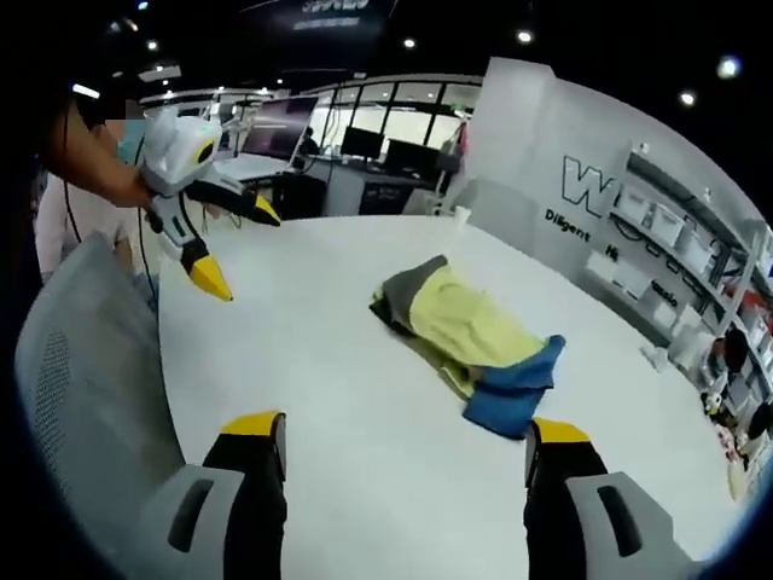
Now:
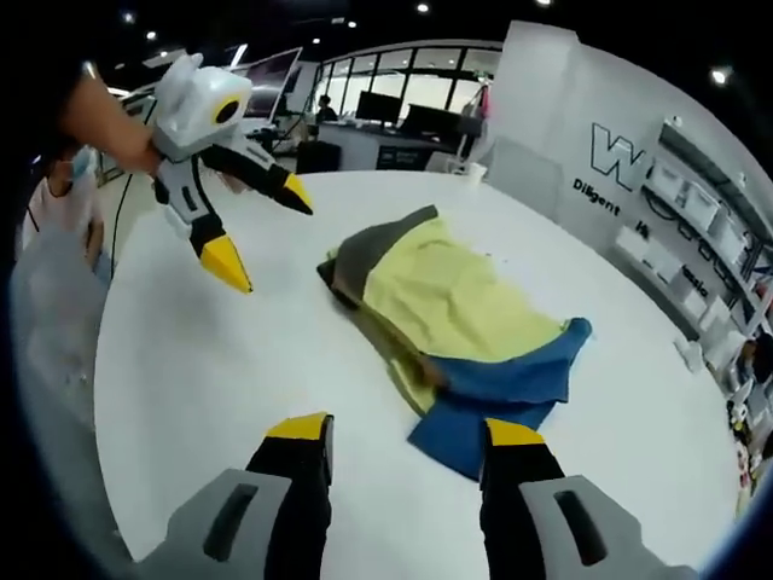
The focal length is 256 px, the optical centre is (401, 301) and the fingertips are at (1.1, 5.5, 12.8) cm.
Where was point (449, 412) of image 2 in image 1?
[484, 396]
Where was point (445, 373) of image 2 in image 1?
[481, 372]
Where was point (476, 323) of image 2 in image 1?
[489, 342]
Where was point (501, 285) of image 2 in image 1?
[502, 315]
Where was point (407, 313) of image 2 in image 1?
[445, 337]
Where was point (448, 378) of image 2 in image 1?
[483, 375]
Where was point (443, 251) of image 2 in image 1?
[458, 292]
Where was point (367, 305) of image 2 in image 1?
[418, 333]
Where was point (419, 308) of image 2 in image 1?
[451, 333]
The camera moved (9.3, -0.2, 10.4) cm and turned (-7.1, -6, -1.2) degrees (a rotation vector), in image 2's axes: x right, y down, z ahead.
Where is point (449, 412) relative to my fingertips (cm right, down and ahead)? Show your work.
Same point in image 1: (484, 396)
Lens distortion: too large to triangulate
Depth ≈ 18.0 cm
Right of the camera ≈ 3.7 cm
Down from the camera ≈ 8.5 cm
From the fingertips = (right, down, depth) − fingertips = (3.7, 8.5, 18.0) − (1.1, 5.5, 12.8) = (2.6, 3.0, 5.2) cm
Would closing now pinch that exact spot? no
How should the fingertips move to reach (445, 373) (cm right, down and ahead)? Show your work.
Same point in image 1: (481, 372)
Lens distortion: too large to triangulate
Depth ≈ 18.9 cm
Right of the camera ≈ 3.4 cm
Down from the camera ≈ 5.6 cm
From the fingertips = (right, down, depth) − fingertips = (3.4, 5.6, 18.9) − (1.1, 5.5, 12.8) = (2.3, 0.1, 6.1) cm
Would closing now pinch that exact spot? no
